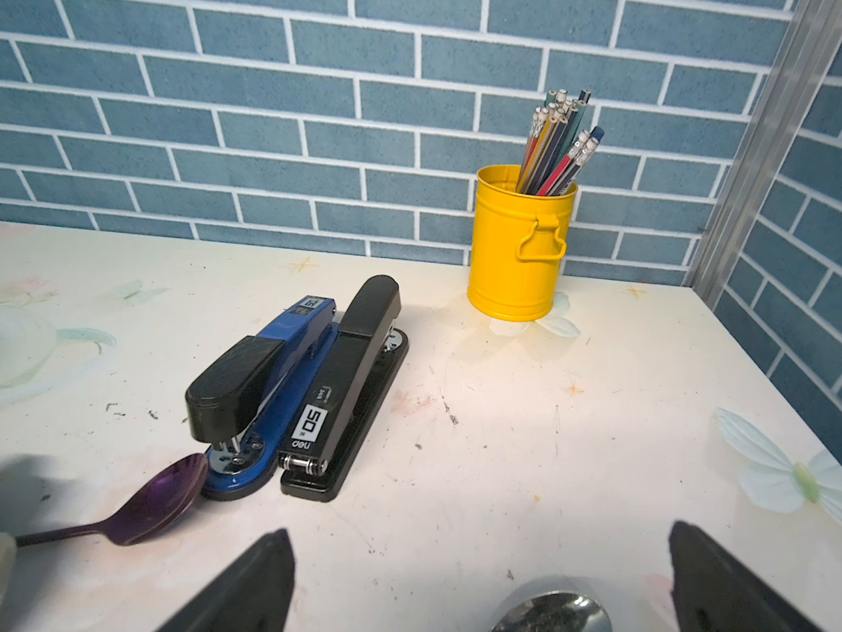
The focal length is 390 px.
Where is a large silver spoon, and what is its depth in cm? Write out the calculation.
Pixel: (558, 623)
Edges: (496, 623), (610, 623)
Size in the image = 610 − 496 = 114 px
True size ≈ 5.4 cm
Distance = focal length × true size ÷ size in the image = 390 × 5.4 ÷ 114 = 18.5 cm
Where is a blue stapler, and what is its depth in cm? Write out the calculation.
Pixel: (286, 400)
Edges: (189, 421), (393, 380)
Size in the image = √((393 − 189)² + (421 − 380)²) = 208 px
True size ≈ 12.7 cm
Distance = focal length × true size ÷ size in the image = 390 × 12.7 ÷ 208 = 23.8 cm
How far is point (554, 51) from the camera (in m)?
0.39
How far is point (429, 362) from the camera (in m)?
0.32
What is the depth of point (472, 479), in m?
0.24
